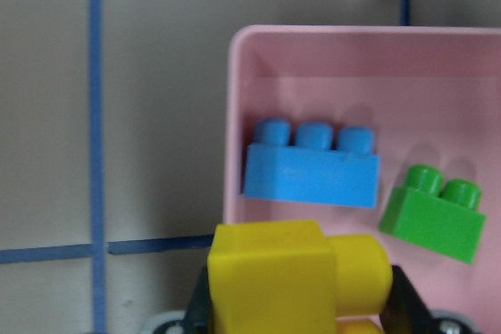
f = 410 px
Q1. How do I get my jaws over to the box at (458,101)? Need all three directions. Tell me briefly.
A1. 5.4 inches right, 2.5 inches up and 7.4 inches forward, relative to the hand.

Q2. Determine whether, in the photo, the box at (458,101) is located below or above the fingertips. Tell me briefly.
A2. The box at (458,101) appears above the fingertips in the photo.

